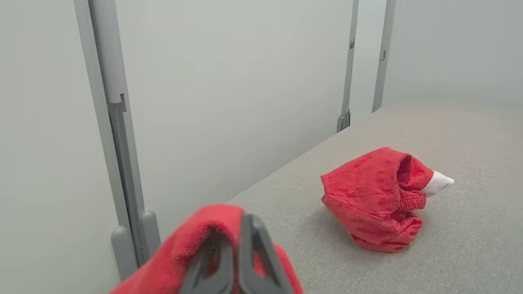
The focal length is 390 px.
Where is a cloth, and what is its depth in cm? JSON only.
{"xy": [378, 187], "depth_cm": 45.0}
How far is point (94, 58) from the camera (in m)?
0.65
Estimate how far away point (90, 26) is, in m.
0.63
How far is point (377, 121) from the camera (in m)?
1.01
